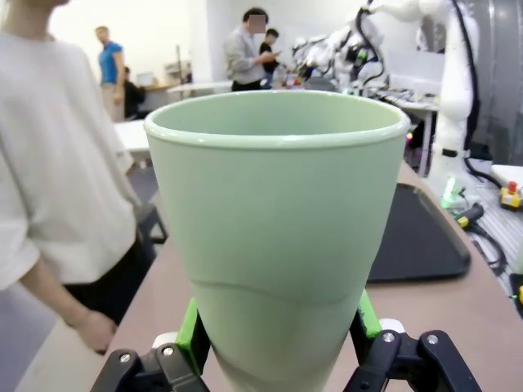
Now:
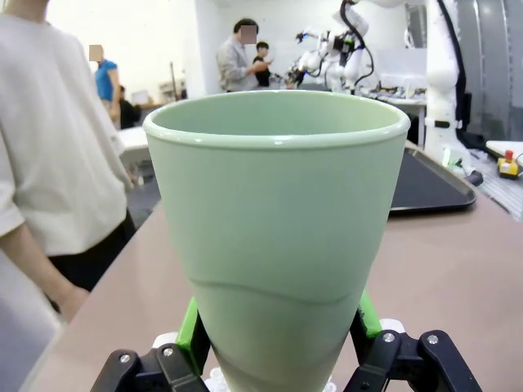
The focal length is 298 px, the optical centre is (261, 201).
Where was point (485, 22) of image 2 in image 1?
[499, 26]
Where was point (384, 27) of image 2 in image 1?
[396, 21]
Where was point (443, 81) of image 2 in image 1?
[456, 112]
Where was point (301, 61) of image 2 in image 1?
[310, 57]
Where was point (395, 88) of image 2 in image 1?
[404, 90]
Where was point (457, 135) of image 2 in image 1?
[463, 163]
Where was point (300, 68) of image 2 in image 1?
[308, 63]
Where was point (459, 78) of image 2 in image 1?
[472, 108]
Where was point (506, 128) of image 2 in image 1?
[512, 136]
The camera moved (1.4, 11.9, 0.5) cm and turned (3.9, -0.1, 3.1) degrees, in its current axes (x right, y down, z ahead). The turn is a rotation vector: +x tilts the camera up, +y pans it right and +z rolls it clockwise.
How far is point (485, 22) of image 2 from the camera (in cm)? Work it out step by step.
In image 1: (499, 26)
Lens distortion: too large to triangulate
Depth by eye ≈ 242.4 cm
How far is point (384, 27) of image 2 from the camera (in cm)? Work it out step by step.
In image 1: (396, 21)
Lens distortion: too large to triangulate
Depth by eye ≈ 408.8 cm
